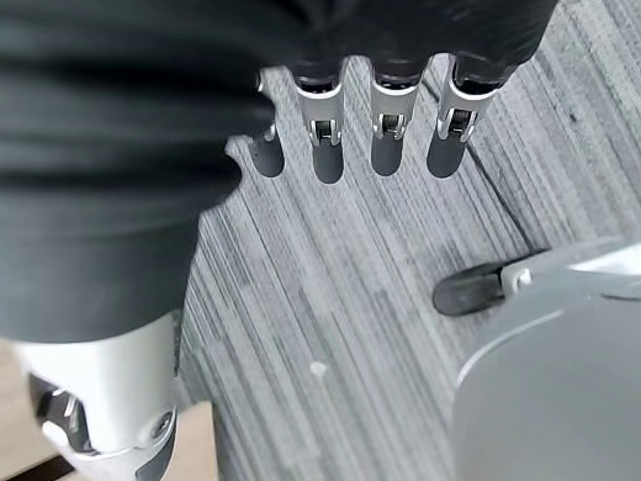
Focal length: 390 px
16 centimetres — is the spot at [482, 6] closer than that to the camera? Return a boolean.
true
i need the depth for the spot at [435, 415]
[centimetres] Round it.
Measured from the camera, the spot at [435, 415] is 62 centimetres away.
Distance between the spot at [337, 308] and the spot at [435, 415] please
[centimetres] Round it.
Straight-line distance, the spot at [337, 308] to the spot at [435, 415]: 23 centimetres.
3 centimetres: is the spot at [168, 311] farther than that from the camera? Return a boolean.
true
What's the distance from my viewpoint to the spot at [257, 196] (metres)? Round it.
The spot at [257, 196] has a depth from the camera of 0.69 metres.
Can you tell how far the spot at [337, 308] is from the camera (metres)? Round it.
Relative to the camera, the spot at [337, 308] sits at a depth of 0.66 metres.
